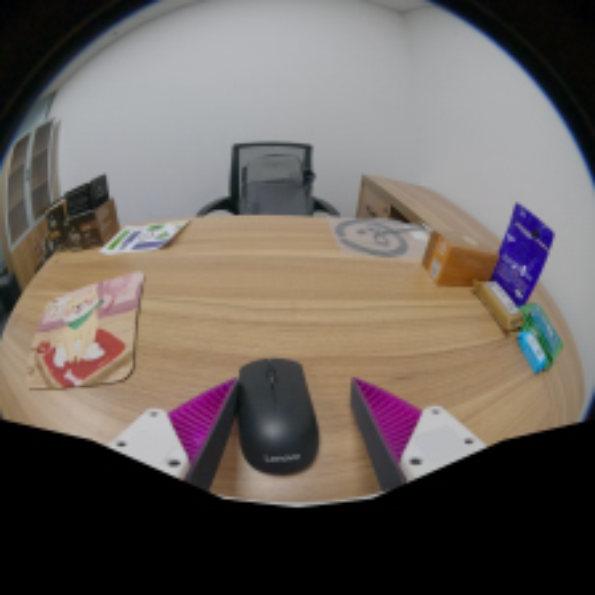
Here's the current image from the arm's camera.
The camera is separated from point (232, 104) by 107 cm.
A straight line from point (232, 104) to point (274, 312) would be 155 cm long.
Looking through the camera, point (120, 219) is about 147 cm away.
Out of point (208, 232) and point (274, 312), closest to the camera is point (274, 312).
Measured in 3D, the distance from point (120, 219) to point (245, 168) is 138 cm.
Given point (112, 219) and point (245, 168), the farther one from the lens is point (245, 168).
Relative to the camera, point (343, 434) sits at a depth of 17 cm.
